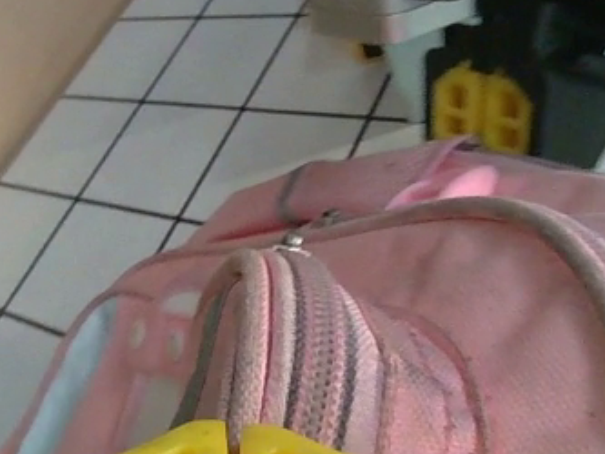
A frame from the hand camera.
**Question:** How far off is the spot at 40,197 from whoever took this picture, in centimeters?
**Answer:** 54.2 centimeters

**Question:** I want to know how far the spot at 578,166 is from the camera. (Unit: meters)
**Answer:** 0.271 meters

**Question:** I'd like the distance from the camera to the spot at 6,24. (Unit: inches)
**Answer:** 23.5 inches

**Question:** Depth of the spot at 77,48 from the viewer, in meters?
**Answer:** 0.664 meters

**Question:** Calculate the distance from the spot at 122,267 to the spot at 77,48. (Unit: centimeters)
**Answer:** 29.8 centimeters

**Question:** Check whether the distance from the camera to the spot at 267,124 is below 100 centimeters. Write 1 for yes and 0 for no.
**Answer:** 1

